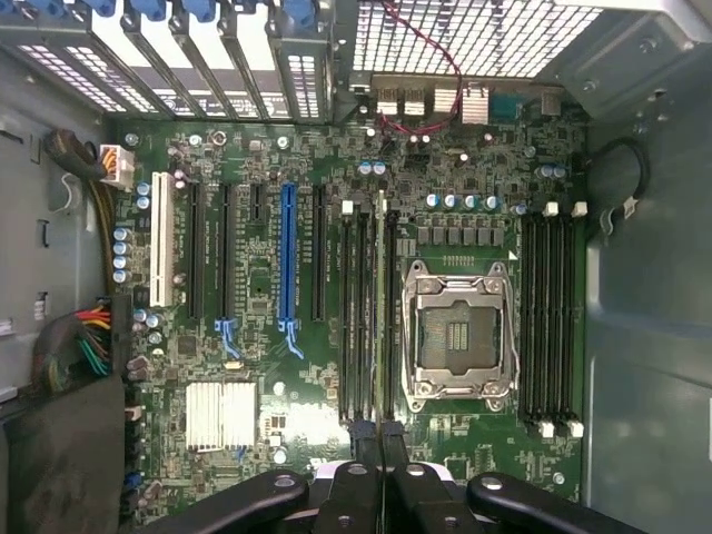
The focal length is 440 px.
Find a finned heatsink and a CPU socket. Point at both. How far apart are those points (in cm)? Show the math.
Finned heatsink: at (220, 415), depth ≈ 28.6 cm
CPU socket: at (458, 327), depth ≈ 29.9 cm
Gap across the image ≈ 16.8 cm
Depth gap = 29.9 - 28.6 = 1.3 cm
Distance = sqrt(gap across the image^2 + depth gap^2) = sqrt(16.8^2 + 1.3^2) = 16.9 cm
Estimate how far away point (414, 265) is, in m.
0.299
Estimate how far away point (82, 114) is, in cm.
26.2
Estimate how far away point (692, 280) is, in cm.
21.4
